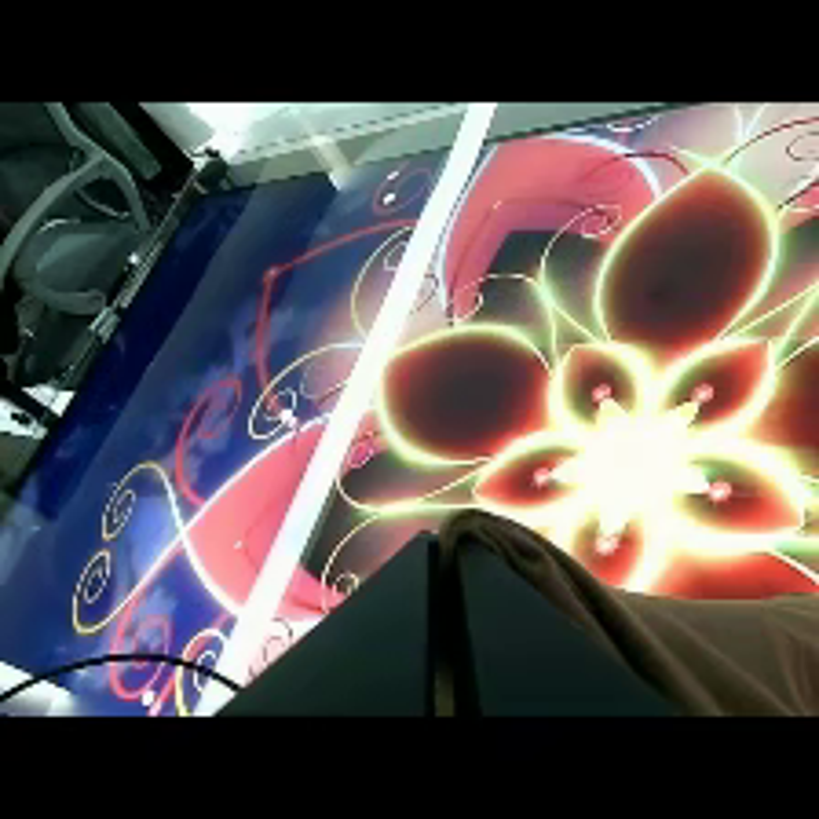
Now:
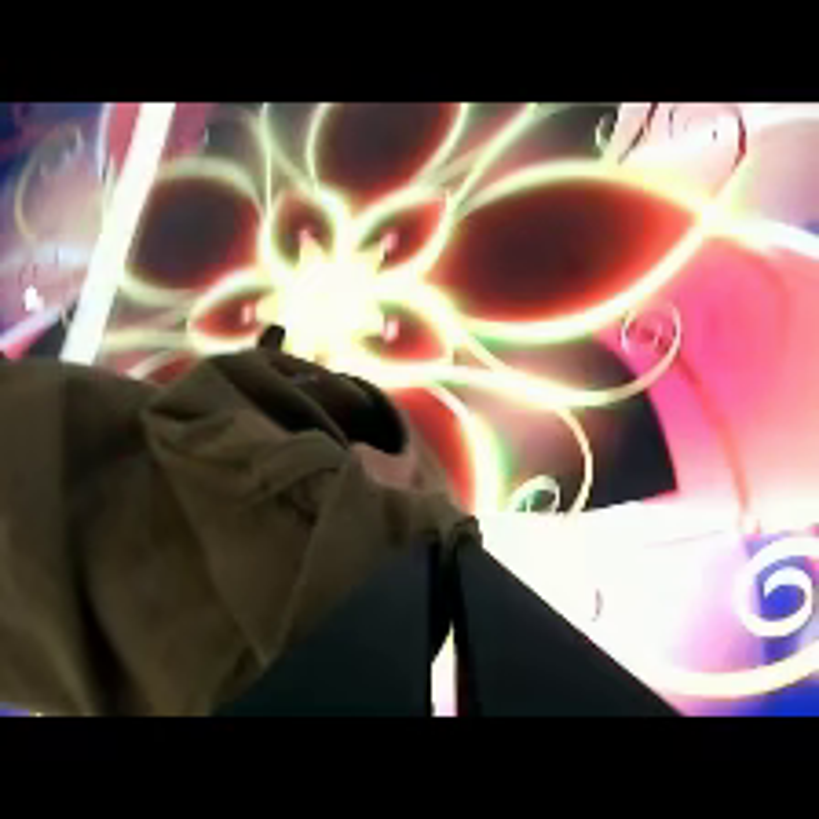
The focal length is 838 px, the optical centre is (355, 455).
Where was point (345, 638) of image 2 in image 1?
on the gripper
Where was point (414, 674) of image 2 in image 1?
on the gripper
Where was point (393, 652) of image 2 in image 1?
on the gripper
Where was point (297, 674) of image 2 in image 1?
on the gripper
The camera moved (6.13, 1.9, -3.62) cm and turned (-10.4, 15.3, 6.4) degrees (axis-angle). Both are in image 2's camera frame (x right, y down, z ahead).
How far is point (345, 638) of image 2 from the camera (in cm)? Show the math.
In image 1: it moves with the camera, so can't triangulate
Estimated depth ≈ 11.7 cm
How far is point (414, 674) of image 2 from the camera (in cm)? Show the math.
In image 1: it moves with the camera, so can't triangulate
Estimated depth ≈ 11.6 cm
